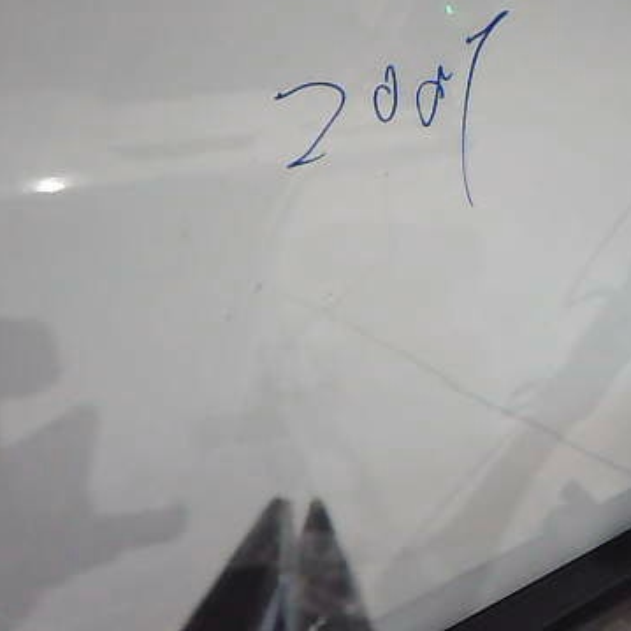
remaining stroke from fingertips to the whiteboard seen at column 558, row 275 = 27.1 centimeters
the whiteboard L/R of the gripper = right
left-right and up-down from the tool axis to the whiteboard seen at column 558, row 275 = right: 9.8 centimeters; down: 14.3 centimeters
